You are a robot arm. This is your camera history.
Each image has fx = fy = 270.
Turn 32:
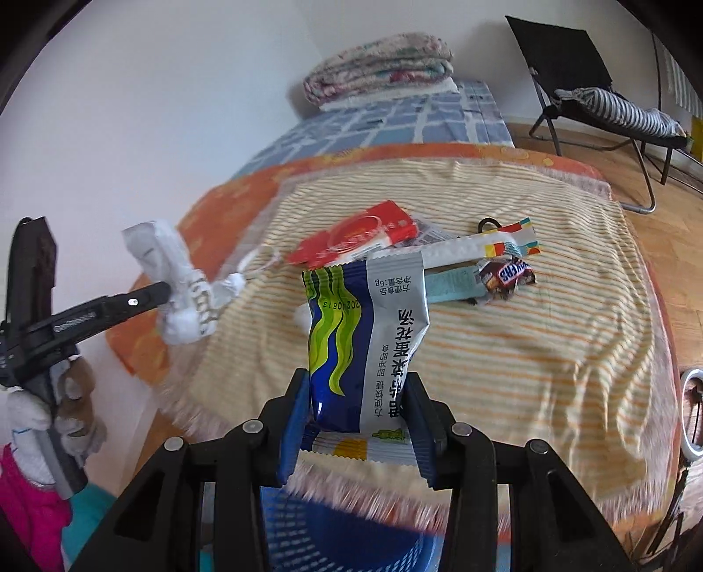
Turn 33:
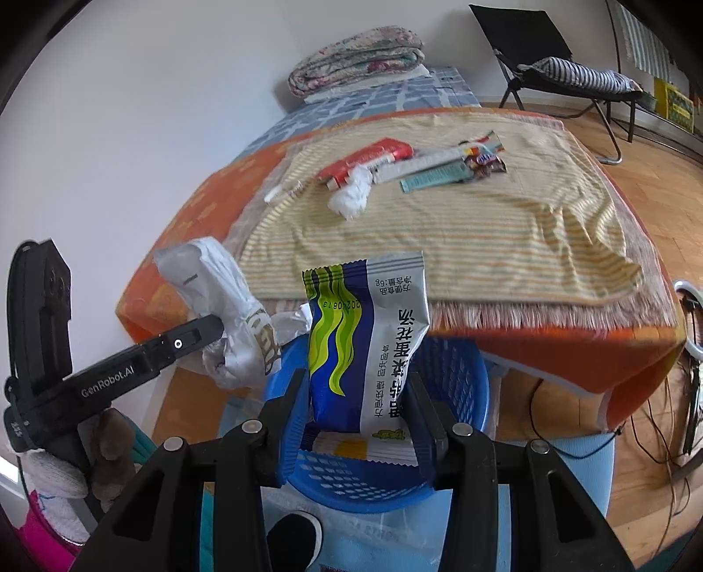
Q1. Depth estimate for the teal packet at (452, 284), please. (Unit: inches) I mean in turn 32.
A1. 10.2

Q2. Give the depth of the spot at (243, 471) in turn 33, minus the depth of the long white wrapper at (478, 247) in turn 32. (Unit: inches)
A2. -7.9

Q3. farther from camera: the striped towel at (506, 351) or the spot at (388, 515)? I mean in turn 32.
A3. striped towel at (506, 351)

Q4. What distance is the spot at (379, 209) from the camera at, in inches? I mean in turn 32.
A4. 13.4

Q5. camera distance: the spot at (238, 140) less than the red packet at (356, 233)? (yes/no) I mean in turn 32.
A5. No.

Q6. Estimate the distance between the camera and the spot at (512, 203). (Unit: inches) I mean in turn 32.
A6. 12.4

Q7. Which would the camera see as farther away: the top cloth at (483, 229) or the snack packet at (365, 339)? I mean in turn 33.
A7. top cloth

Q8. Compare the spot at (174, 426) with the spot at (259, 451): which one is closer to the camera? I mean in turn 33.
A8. spot at (259, 451)

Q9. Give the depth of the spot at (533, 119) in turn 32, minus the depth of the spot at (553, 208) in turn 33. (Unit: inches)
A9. 34.6

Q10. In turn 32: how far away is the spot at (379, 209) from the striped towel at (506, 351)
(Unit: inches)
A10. 9.3

